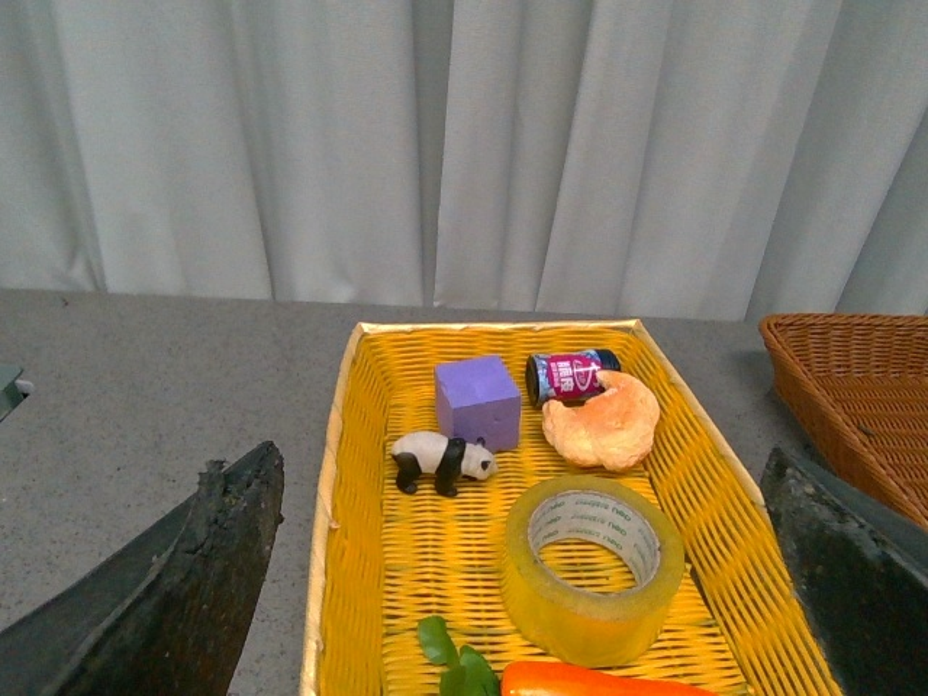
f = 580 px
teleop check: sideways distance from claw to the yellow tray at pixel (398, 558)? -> left: 55 millimeters
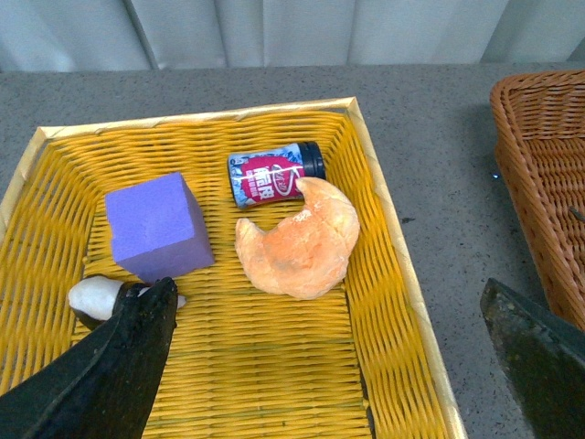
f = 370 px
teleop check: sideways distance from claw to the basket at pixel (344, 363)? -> right: 29 millimeters
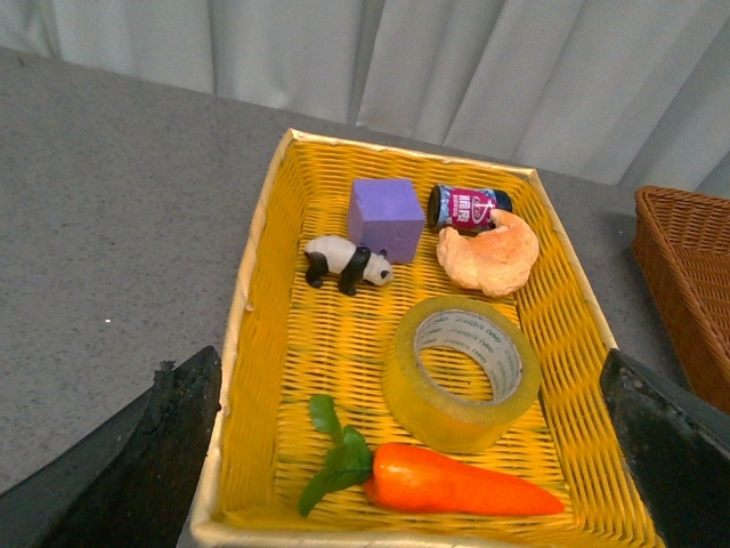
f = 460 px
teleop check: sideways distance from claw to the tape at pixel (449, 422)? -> right: 47 millimeters
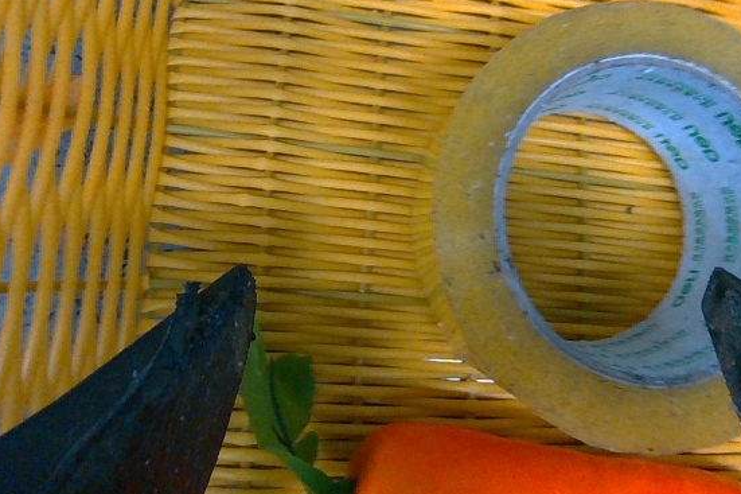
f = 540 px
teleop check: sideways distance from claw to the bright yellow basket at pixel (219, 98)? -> left: 74 millimeters
